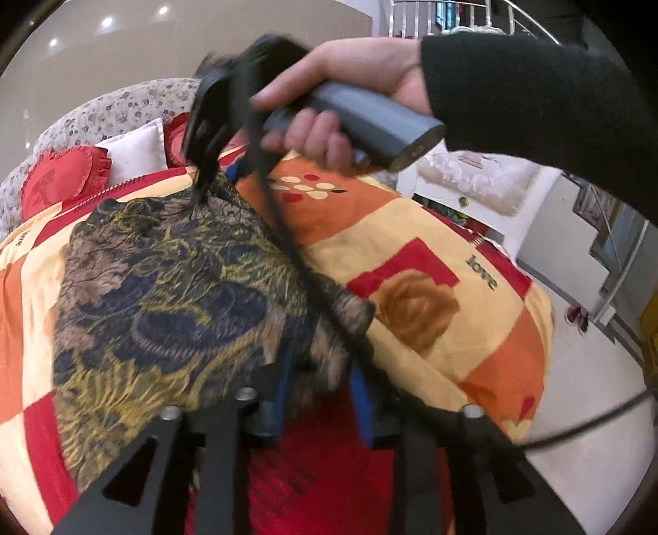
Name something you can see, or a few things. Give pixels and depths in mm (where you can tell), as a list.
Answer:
- red heart cushion [61, 176]
- black cable [296, 255]
- white pillow [136, 152]: 579 mm
- small patterned garment [164, 296]

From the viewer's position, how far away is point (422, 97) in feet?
0.323

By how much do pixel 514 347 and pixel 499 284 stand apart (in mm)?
90

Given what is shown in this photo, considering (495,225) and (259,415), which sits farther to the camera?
(495,225)

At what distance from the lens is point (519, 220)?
1.447 feet

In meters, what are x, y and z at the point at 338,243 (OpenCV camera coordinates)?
(0.028, -0.050, 0.336)

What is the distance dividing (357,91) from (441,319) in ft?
0.770

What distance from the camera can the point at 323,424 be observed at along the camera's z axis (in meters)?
0.133

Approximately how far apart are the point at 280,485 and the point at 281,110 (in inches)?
9.23

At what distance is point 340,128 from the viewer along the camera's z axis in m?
0.128

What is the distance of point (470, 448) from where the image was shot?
50 mm

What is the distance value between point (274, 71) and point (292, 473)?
9.62 inches

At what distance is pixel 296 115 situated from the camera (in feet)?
0.459

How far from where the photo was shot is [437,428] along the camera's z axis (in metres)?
0.061

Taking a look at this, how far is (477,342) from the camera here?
0.752 feet

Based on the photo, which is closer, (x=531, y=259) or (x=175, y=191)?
(x=175, y=191)

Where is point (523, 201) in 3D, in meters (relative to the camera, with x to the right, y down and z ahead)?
(0.475, -0.184, 0.416)

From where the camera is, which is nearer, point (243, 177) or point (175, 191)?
point (243, 177)
